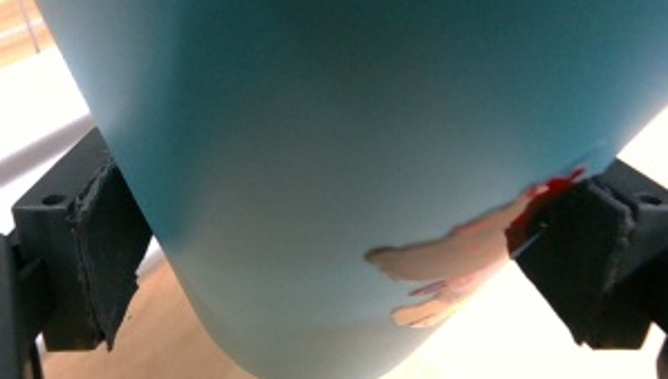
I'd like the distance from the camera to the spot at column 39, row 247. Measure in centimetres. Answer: 7.1cm
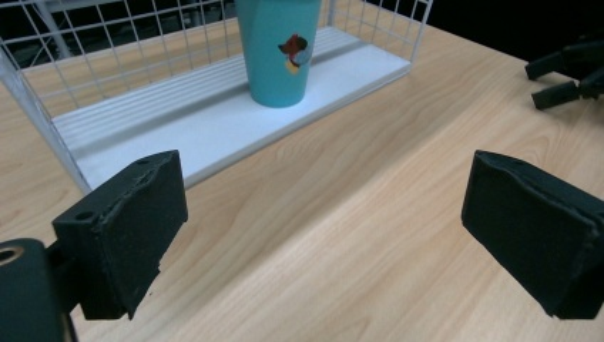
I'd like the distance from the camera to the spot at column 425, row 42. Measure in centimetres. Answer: 50.7cm
